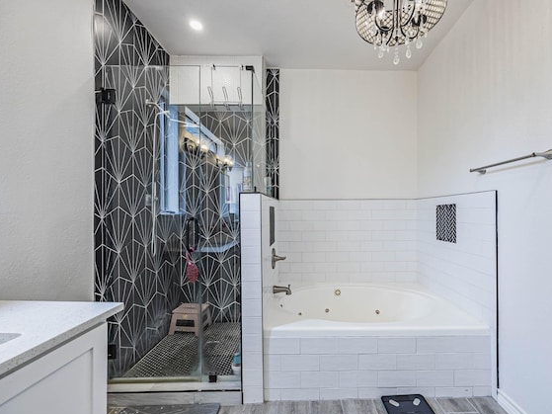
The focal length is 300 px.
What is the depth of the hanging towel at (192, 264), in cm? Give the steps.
Opposite edges: (189, 251), (190, 282)
Real size ≈ 20.7 cm
Apparent size = √((190 - 189)² + (282 - 251)²) = 31 px
Distance from the camera = focal length × real size / apparent size = 300 × 20.7 / 31 = 200.3 cm
